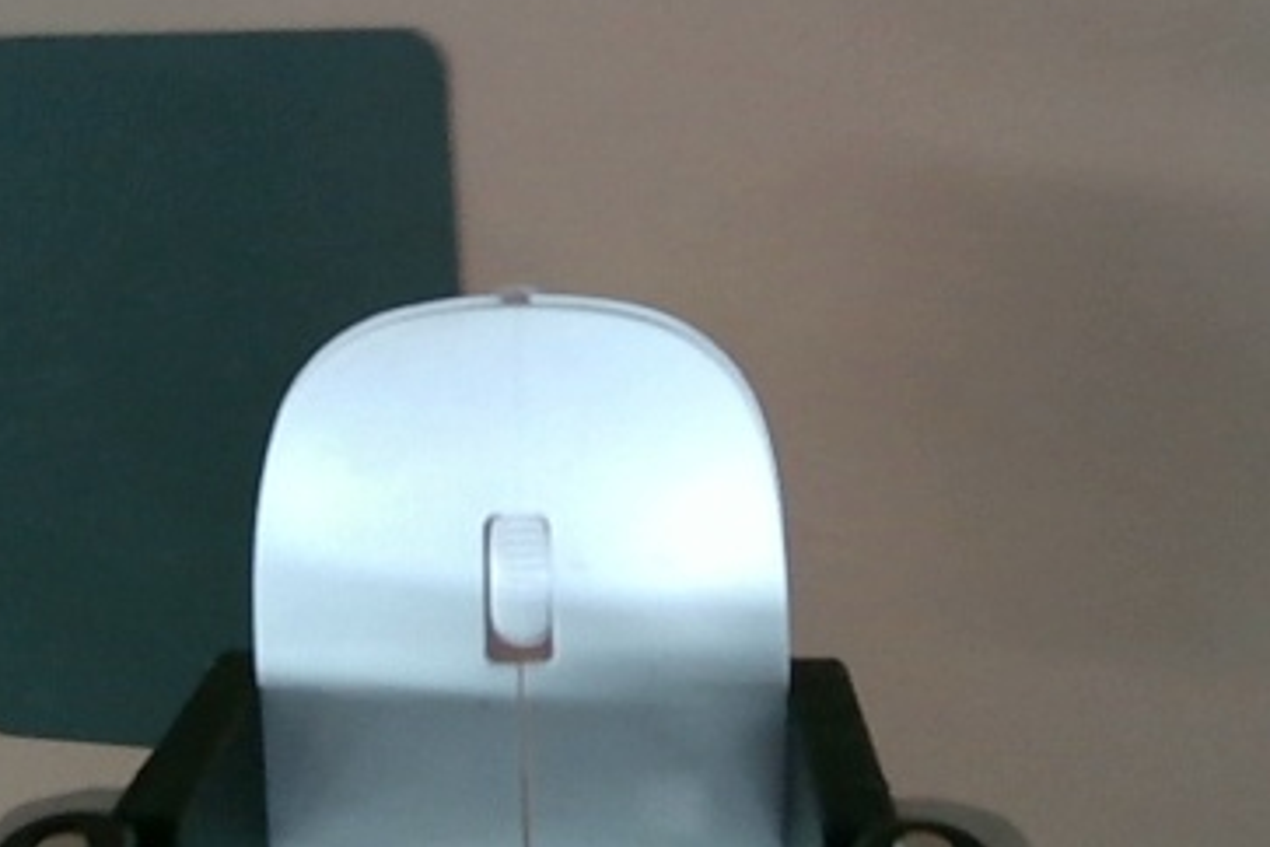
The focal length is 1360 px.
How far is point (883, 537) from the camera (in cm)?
34.0
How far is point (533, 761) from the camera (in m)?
0.142
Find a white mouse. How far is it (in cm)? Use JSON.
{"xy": [519, 561], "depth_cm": 13.9}
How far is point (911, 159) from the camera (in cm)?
31.4
